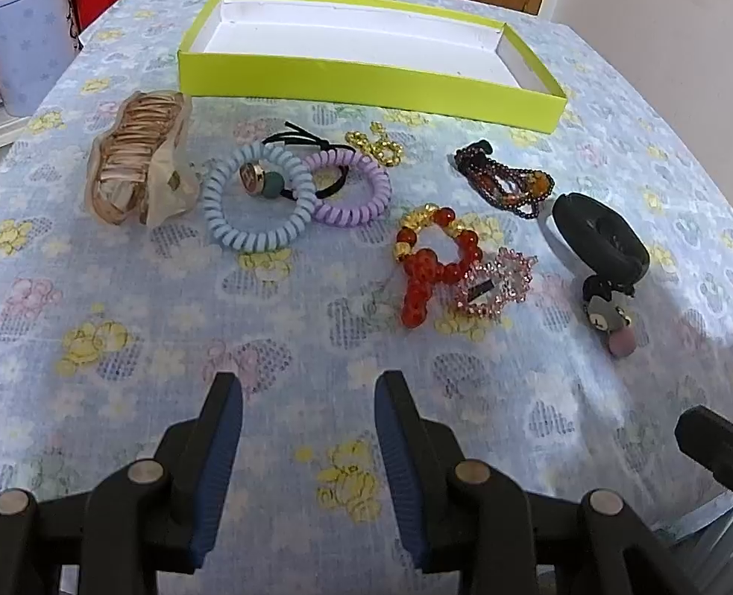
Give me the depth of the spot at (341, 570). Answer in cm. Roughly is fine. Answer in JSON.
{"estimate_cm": 13}
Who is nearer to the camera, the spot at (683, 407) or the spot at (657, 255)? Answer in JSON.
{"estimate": "spot at (683, 407)"}
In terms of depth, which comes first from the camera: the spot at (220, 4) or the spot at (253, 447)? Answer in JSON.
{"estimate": "spot at (253, 447)"}
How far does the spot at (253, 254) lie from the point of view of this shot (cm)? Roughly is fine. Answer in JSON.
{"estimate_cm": 20}
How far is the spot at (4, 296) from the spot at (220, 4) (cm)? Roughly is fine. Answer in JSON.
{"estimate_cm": 32}
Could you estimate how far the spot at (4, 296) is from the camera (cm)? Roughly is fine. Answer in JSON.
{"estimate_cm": 16}
